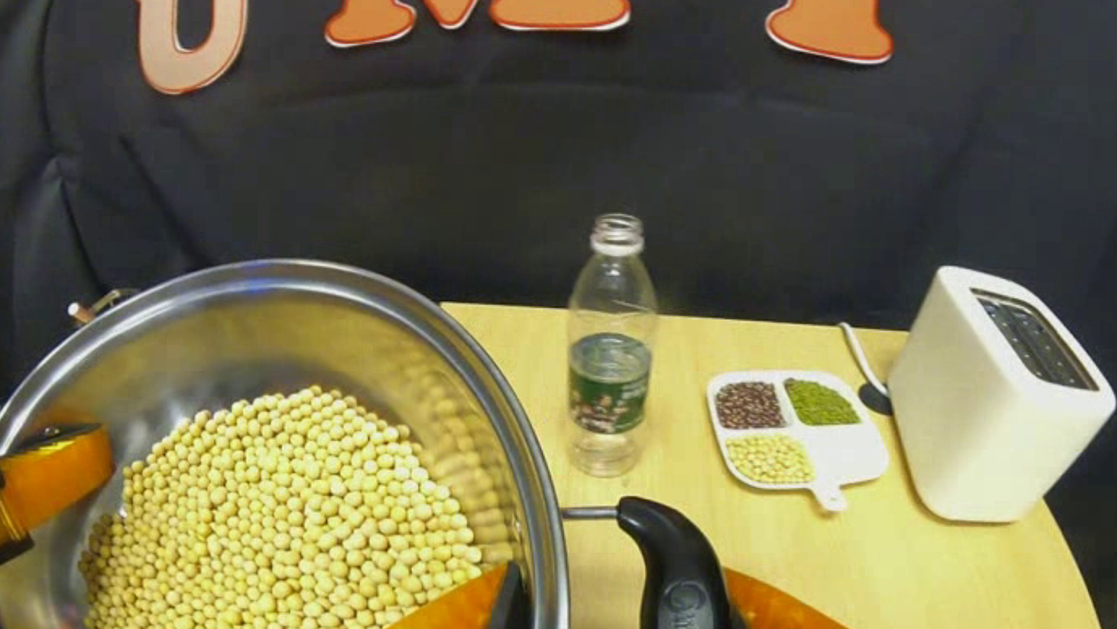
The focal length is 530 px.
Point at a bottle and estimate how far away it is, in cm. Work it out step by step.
Pixel: (613, 310)
Edge pixels: (569, 344), (650, 344)
Span in the image = 650 - 569 = 81 px
Actual span ~ 5.3 cm
Depth = focal length * actual span / span in the image = 530 * 5.3 / 81 = 34.7 cm
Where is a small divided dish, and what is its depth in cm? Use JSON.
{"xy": [843, 448], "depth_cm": 44.2}
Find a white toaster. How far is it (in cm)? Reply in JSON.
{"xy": [1002, 394], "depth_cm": 28.4}
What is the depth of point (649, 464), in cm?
44.2
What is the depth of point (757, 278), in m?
0.667
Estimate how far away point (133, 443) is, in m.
0.195
